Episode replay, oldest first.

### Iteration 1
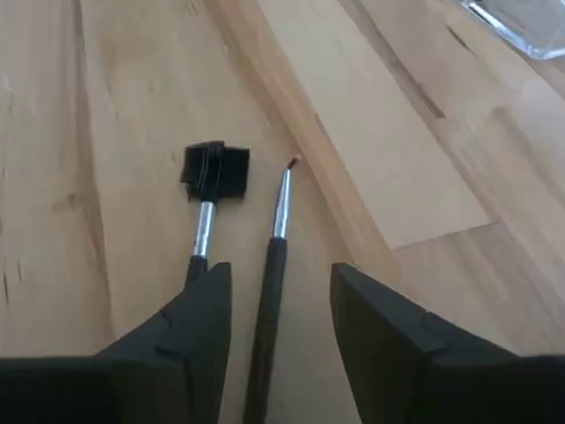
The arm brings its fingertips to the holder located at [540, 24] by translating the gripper 14.3 cm right, 8.0 cm up and 12.6 cm forward.

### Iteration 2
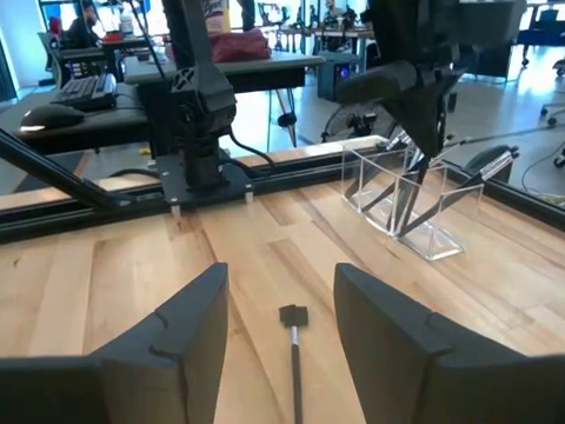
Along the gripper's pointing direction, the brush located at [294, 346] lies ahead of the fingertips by 15.6 cm.
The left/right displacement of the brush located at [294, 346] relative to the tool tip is 2.7 cm right.
